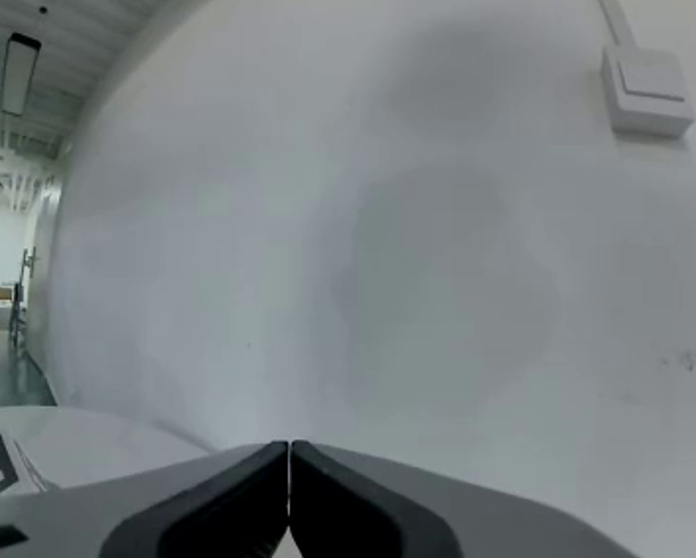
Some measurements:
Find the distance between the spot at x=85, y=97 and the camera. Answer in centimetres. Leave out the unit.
188
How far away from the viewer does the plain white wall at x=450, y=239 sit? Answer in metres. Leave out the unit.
0.33
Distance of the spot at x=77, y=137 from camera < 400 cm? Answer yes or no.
yes
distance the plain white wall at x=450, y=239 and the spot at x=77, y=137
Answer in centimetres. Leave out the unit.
279
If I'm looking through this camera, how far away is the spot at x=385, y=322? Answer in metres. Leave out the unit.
0.36
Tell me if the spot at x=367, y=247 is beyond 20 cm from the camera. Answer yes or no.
yes
